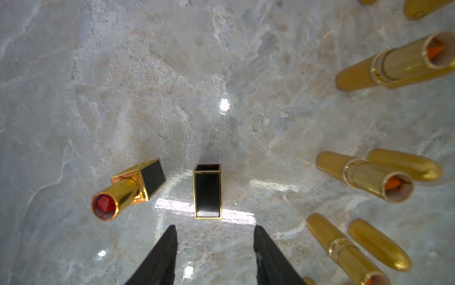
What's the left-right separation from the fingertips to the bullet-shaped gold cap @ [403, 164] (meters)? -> right 0.135
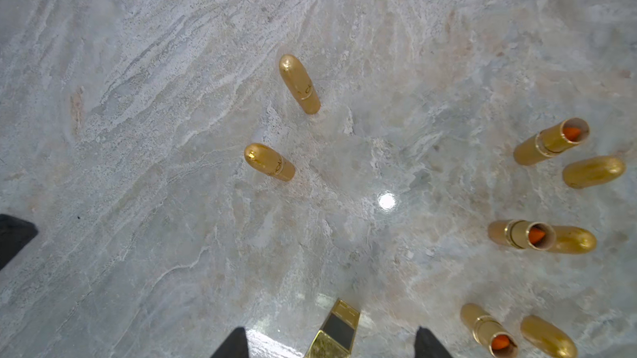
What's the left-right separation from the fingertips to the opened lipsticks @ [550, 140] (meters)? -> right 0.143
